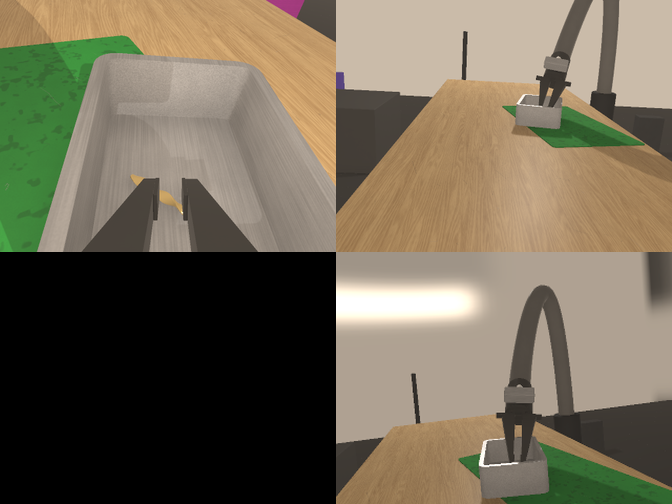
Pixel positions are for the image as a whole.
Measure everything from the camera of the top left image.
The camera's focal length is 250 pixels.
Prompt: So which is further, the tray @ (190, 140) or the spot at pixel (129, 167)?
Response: tray @ (190, 140)

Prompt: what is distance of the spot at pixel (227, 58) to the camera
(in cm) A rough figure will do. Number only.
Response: 29

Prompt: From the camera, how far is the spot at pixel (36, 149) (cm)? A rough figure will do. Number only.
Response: 16

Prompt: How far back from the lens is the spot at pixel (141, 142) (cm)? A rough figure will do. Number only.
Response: 17

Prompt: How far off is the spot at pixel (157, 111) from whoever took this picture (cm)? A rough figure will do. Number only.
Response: 19

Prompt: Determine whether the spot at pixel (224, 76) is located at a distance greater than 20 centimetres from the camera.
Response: nope

